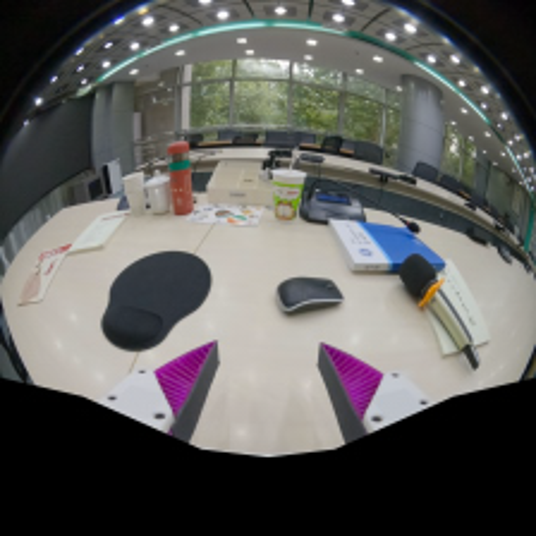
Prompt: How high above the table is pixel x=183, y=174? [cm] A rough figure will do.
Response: 12 centimeters

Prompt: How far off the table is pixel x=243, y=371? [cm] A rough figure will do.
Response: 0 centimeters

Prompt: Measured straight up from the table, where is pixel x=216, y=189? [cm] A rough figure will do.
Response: 5 centimeters

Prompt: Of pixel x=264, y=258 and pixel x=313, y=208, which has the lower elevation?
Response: pixel x=264, y=258

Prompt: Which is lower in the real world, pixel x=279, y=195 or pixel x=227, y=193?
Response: pixel x=227, y=193

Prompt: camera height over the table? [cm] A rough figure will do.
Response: 25 centimeters

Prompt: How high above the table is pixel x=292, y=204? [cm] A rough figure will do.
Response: 6 centimeters

